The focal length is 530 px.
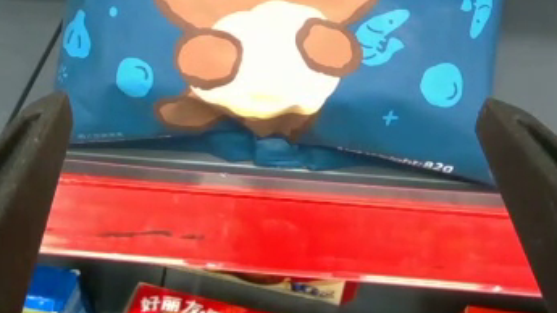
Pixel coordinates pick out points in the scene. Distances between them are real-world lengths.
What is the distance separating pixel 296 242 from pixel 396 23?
4.18 inches

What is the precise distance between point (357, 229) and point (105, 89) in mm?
123

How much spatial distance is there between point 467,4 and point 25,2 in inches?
10.00

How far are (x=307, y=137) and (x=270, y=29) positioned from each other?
0.049m

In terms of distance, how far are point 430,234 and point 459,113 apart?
6.1 centimetres

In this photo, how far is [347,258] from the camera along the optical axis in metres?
0.245

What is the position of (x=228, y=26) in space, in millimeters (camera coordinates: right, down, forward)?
(-18, -47, 186)

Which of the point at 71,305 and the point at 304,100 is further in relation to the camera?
the point at 71,305

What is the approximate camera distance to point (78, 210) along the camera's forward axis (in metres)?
0.239

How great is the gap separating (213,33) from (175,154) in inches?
2.71

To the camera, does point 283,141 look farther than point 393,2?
Yes

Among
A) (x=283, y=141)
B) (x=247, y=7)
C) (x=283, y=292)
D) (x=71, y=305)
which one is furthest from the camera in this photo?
(x=283, y=292)

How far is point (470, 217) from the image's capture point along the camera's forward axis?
0.233 m

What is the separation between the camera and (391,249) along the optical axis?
24.2 centimetres

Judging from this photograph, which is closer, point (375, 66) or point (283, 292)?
point (375, 66)

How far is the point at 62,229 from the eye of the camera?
0.244 metres

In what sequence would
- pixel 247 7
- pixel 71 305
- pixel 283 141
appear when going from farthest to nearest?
pixel 71 305 → pixel 283 141 → pixel 247 7

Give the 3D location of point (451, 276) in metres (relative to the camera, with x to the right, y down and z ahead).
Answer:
(0.077, 0.054, 0.246)

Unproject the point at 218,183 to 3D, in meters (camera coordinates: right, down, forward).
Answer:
(-0.027, 0.012, 0.233)

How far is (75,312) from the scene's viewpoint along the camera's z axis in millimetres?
521

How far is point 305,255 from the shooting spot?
0.245 meters

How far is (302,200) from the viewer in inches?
9.16

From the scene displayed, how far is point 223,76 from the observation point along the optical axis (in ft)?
0.624
